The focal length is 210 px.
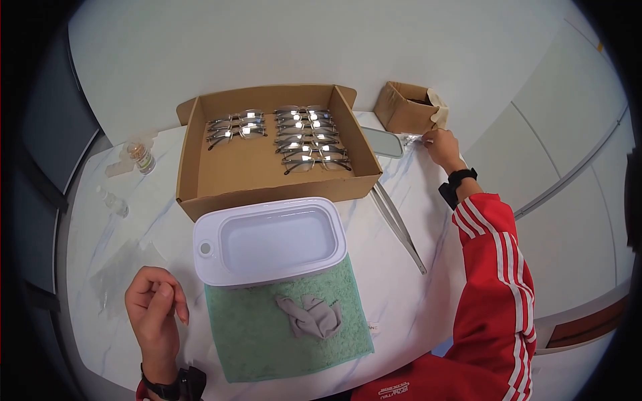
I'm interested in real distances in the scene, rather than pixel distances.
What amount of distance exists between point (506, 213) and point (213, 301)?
51.1 cm

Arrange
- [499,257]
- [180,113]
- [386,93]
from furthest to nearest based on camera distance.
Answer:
[386,93], [180,113], [499,257]

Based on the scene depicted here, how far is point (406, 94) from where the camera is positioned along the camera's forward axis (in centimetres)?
48.5

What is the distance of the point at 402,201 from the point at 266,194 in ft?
0.922

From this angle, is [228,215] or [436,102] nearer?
[228,215]

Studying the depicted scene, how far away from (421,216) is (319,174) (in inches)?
9.24

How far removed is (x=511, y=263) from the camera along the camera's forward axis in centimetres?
20.4

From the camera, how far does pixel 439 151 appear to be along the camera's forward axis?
40.6 cm

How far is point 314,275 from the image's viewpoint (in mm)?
313

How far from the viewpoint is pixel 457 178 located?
0.356 meters

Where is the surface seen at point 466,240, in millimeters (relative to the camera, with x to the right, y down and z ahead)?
(251, 72, 305)

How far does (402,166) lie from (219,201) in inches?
15.72

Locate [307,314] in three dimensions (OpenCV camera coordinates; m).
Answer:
(-0.029, 0.166, 0.266)

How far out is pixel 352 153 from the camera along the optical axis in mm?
410

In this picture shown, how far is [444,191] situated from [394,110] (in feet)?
0.770

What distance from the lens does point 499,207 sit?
0.269 meters

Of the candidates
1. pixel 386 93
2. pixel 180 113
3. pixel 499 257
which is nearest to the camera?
pixel 499 257

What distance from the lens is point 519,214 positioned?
109.4 cm

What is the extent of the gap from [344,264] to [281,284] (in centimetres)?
10.9

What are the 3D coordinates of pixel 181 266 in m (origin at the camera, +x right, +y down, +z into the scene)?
(-0.242, 0.108, 0.264)

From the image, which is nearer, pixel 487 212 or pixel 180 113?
pixel 487 212

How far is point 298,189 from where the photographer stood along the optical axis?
29.4 centimetres

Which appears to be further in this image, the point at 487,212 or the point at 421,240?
the point at 421,240
